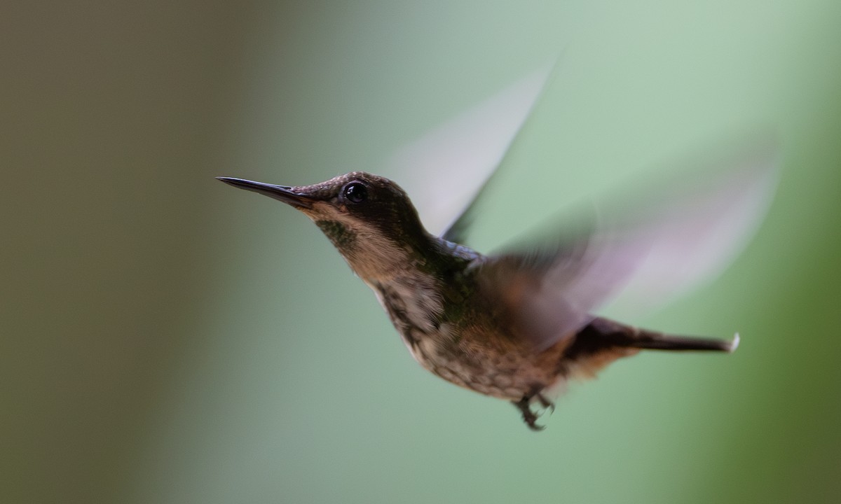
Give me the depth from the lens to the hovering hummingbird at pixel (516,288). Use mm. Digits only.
145

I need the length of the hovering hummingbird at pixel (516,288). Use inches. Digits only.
3.0

